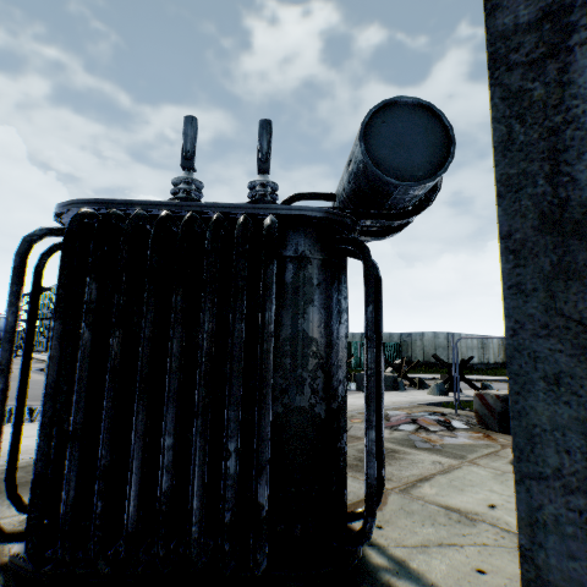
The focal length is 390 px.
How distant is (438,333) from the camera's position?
36.2 meters

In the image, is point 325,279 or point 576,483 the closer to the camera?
point 576,483

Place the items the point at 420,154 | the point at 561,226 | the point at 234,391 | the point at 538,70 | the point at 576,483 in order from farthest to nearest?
the point at 420,154 → the point at 234,391 → the point at 538,70 → the point at 561,226 → the point at 576,483

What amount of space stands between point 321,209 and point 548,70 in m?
2.11

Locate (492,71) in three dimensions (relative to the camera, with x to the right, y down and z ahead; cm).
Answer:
(73, -82, 142)

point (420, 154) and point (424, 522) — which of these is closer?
point (420, 154)

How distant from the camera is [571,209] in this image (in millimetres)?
1198

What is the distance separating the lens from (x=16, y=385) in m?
16.8

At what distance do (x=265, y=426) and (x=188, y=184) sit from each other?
235 cm

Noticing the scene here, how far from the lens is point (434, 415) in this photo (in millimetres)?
11062

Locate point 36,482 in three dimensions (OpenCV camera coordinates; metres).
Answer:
(-1.63, 1.19, 2.51)

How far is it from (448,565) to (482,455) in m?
4.10

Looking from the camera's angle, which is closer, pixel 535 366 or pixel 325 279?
pixel 535 366

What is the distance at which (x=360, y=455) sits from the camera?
6.72 metres

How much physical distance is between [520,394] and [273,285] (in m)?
1.78

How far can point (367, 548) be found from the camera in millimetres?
3642

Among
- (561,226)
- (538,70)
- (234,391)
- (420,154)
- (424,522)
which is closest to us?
(561,226)

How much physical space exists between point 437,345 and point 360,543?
3558 cm

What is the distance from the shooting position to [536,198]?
50.2 inches

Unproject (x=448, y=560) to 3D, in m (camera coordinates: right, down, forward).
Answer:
(1.33, 2.29, 3.48)

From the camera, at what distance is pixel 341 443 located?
3.45 meters

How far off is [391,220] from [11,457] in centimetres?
406

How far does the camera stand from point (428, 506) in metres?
4.63
